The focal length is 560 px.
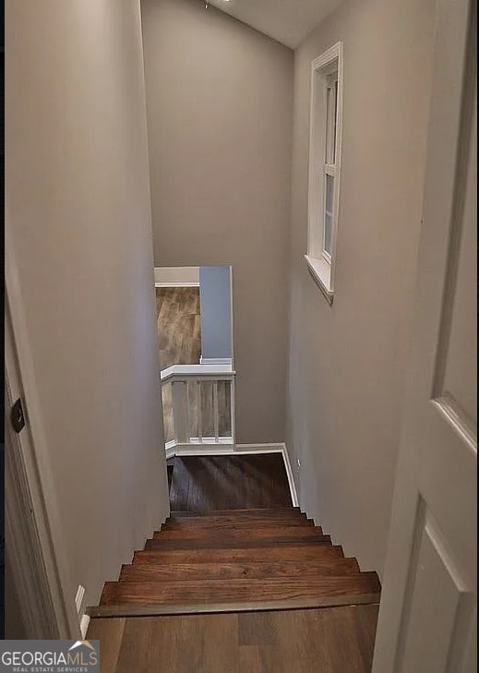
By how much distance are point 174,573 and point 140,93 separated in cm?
240

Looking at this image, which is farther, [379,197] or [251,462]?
[251,462]

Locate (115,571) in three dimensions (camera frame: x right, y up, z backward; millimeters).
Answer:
(-501, -953, -2270)

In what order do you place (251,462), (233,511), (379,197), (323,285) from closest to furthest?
(379,197), (323,285), (233,511), (251,462)

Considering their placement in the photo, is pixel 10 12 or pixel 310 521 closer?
pixel 10 12

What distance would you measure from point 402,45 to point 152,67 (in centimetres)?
289

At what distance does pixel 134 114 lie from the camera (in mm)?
2781

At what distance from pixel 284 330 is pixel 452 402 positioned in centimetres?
410

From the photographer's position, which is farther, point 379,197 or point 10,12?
point 379,197

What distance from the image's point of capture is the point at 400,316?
178 cm

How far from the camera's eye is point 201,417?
18.5 feet

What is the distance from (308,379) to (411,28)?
250cm

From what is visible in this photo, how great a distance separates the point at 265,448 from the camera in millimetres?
5523

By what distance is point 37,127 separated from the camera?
1367mm

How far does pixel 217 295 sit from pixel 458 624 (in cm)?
560

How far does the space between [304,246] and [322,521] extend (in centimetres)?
185

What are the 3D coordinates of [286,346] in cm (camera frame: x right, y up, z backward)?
(43, -9, -508)

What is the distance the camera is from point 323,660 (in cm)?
170

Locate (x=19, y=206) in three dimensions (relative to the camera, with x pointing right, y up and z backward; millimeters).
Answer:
(-486, 288, -1239)

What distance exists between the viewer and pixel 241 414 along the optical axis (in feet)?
17.7

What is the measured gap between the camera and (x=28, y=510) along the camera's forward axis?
1.29 meters

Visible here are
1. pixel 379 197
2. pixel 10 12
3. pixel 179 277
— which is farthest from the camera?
pixel 179 277

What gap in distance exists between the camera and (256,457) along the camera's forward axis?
545 centimetres
